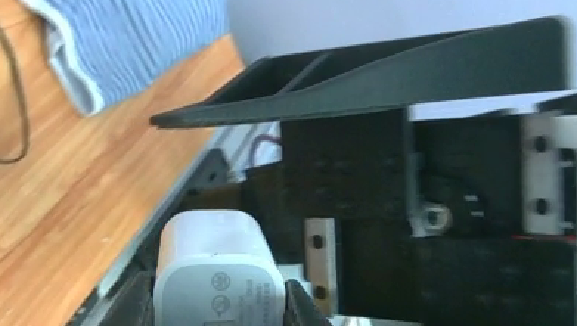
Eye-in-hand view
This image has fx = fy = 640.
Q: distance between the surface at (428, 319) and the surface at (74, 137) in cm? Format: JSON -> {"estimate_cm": 33.8}
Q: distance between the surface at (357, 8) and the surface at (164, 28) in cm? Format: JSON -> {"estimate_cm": 29.2}
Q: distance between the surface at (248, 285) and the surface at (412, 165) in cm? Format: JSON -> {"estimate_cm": 11.2}
